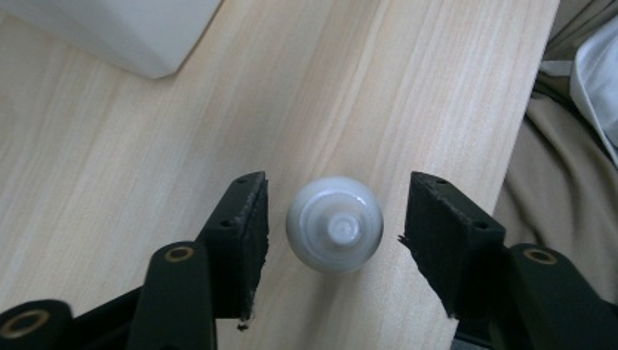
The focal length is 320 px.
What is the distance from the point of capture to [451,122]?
0.154 meters

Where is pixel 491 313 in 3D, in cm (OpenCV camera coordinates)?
(4.0, 3.0, 7.0)

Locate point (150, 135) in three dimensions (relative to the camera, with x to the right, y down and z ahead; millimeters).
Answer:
(-76, -19, 154)

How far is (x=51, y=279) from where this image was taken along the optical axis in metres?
0.147

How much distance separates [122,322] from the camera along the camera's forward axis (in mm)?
62

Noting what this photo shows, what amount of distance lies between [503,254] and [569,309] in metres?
0.018

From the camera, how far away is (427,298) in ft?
0.476

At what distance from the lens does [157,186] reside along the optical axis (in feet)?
0.496

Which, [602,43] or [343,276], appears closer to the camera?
[343,276]

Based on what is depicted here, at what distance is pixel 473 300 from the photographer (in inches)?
2.87

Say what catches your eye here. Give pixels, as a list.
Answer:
- small white round-topped bottle (335,235)

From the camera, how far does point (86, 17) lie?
0.098m

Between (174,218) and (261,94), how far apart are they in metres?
0.072

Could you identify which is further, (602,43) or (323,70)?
(602,43)

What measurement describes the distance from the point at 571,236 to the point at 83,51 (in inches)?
12.52

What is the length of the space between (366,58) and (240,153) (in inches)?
3.03

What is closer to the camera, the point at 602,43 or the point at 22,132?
the point at 22,132

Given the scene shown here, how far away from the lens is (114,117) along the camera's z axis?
15.5 cm
